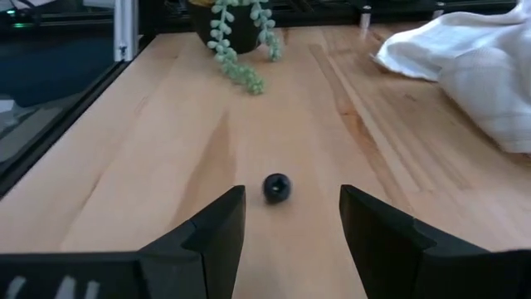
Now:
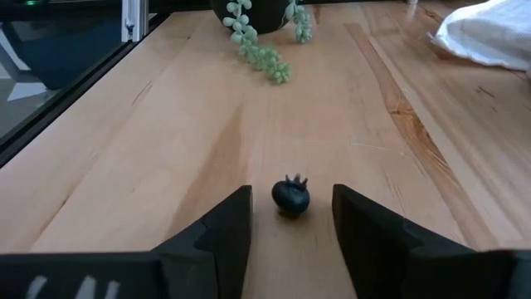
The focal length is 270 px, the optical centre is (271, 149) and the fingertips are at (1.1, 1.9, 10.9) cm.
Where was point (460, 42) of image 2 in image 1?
[396, 60]
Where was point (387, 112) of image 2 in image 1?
[338, 114]
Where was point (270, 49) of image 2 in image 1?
[247, 67]
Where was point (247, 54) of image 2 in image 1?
[229, 71]
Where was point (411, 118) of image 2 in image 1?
[355, 117]
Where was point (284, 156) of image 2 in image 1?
[263, 152]
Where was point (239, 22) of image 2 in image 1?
[221, 45]
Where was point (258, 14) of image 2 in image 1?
[236, 38]
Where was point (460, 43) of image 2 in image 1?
[396, 61]
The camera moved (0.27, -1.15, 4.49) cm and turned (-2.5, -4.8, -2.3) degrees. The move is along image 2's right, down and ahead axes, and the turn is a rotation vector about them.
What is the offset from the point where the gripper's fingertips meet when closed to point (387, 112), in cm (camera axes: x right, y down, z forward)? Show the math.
In image 1: (338, 114)
Lens distortion: small
Without the rotation = (338, 114) rotated by (2.5, 4.8, 2.3) degrees = (365, 104)
Parallax in x = 365 - 387 = -22 px
Pixels from centre = 365 - 271 = 94 px
Depth = (focal length × move right - pixels from centre × move ahead) / parallax = (270 × 0.27 - 94 × 4.49) / (-22) = (72.9 - 422.06) / (-22) = -349.16 / (-22) = 15.9 cm
Right of the camera = (x - centre x) × depth / focal length = (387 - 271) × 15.9 / 270 = 6.8 cm
Down from the camera = (y - centre y) × depth / focal length = (112 - 149) × 15.9 / 270 = -2.2 cm
Offset = (right, down, depth) - fingertips = (6.8, -2.2, 15.9) - (1.1, 1.9, 10.9) = (5.7, -4.1, 5.0) cm
Would the fingertips close on that exact spot? no
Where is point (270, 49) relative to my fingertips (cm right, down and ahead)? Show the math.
In image 1: (247, 67)
Lens distortion: small
Without the rotation = (247, 67) rotated by (2.5, 4.8, 2.3) degrees = (273, 54)
Parallax in y = 54 - 49 = 5 px, too small to triangulate
Estimated depth ≈ 20.8 cm
Right of the camera = (x - centre x) × depth / focal length = (270 - 271) × 20.8 / 270 = -0.1 cm
Down from the camera = (y - centre y) × depth / focal length = (49 - 149) × 20.8 / 270 = -7.7 cm
Offset = (right, down, depth) - fingertips = (-0.1, -7.7, 20.8) - (1.1, 1.9, 10.9) = (-1.2, -9.6, 9.9) cm
Would the fingertips close on that exact spot? no
